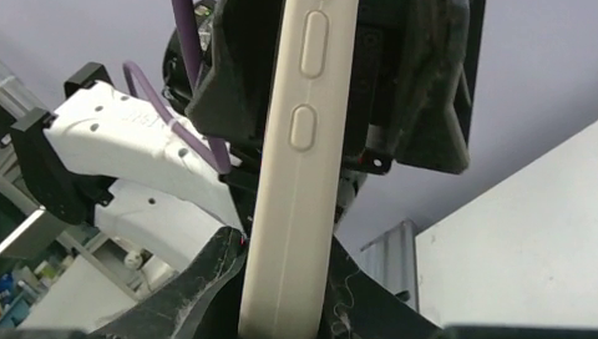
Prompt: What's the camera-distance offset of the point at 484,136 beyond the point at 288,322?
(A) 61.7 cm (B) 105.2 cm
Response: (A) 61.7 cm

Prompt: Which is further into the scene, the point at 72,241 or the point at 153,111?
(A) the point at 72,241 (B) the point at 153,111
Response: (A) the point at 72,241

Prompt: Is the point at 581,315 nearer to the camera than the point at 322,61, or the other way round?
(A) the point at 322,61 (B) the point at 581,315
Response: (A) the point at 322,61

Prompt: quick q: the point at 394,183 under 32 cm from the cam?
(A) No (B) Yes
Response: (A) No

